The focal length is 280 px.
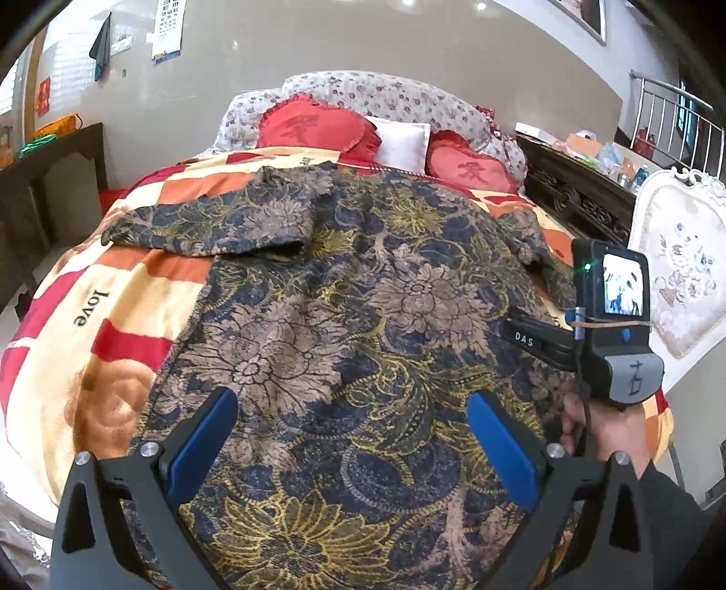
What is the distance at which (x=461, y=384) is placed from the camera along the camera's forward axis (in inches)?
8.42

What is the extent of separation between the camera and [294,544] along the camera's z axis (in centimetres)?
11.4

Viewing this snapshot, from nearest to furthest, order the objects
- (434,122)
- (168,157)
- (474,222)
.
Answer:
(474,222) → (434,122) → (168,157)

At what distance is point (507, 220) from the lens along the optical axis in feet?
1.397

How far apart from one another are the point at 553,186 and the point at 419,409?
143.6cm

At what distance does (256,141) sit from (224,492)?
3.558 ft

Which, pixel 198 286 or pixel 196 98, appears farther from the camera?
pixel 196 98

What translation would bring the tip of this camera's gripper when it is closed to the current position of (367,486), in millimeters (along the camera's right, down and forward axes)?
(10, 75, 18)

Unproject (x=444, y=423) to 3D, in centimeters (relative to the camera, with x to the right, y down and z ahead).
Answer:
(6.9, 8.3, 18.5)

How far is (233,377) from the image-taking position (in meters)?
0.198

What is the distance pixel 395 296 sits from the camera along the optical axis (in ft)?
0.931

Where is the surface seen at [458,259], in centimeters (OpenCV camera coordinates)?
(14.4, -6.9, 35.2)

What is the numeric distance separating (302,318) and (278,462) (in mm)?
130

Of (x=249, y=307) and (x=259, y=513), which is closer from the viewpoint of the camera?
(x=259, y=513)

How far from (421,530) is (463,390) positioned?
0.119 metres

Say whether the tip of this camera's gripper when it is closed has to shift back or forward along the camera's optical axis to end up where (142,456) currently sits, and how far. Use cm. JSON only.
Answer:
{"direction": "back", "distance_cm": 7.4}

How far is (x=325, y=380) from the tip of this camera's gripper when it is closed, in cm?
7.8

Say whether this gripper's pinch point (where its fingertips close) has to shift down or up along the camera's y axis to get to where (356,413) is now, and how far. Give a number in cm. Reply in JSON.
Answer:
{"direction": "down", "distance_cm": 3.9}

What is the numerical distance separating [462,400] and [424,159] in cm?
98.2

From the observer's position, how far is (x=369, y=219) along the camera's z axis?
383 mm

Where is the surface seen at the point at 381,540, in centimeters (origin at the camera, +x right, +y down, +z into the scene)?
(1.8, 13.4, 12.1)

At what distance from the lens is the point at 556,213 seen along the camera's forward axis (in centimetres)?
102.3

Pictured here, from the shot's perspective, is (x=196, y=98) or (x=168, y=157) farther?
(x=168, y=157)

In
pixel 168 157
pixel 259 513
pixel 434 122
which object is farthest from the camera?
pixel 168 157

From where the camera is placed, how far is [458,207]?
417mm

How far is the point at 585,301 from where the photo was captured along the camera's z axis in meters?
0.145

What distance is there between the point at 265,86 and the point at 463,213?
122.5 centimetres
